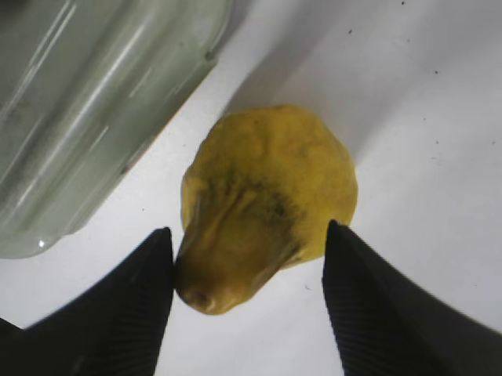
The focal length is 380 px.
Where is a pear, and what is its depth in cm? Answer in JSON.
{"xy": [263, 204], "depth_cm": 12.3}
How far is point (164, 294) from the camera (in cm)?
10.6
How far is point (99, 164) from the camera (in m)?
0.13
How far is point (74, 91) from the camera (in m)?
0.12
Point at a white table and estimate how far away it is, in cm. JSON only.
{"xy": [423, 94], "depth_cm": 17.0}
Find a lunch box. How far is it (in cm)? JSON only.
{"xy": [87, 102], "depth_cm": 11.7}
